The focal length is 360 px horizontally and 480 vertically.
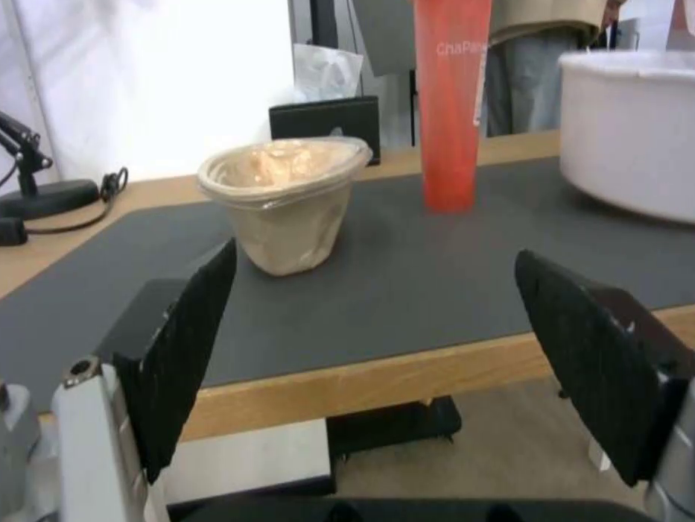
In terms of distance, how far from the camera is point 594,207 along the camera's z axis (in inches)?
14.74

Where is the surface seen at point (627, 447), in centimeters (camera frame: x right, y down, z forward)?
(6.3, 3.2, 8.1)

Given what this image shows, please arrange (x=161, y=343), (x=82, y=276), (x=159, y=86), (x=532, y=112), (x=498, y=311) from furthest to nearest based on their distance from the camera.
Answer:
(x=532, y=112) → (x=159, y=86) → (x=82, y=276) → (x=498, y=311) → (x=161, y=343)

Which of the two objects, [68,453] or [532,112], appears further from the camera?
[532,112]

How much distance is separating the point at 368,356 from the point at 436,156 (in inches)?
8.89

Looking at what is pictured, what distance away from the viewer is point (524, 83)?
3.830 feet

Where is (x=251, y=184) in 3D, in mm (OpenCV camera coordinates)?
(-101, -60, 379)

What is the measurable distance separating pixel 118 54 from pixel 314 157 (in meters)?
0.578

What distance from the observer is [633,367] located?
77 mm

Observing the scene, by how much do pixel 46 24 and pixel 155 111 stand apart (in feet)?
0.727

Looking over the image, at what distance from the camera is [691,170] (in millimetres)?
276

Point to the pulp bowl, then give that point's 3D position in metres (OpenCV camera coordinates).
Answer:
(288, 202), at (-0.040, -0.029, 0.243)

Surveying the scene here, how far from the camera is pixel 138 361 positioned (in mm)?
76

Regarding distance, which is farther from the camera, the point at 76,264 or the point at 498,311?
the point at 76,264

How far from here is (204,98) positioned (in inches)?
29.74

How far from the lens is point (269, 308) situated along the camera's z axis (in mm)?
269

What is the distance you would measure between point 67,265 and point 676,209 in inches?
22.19

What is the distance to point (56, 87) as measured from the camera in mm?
724
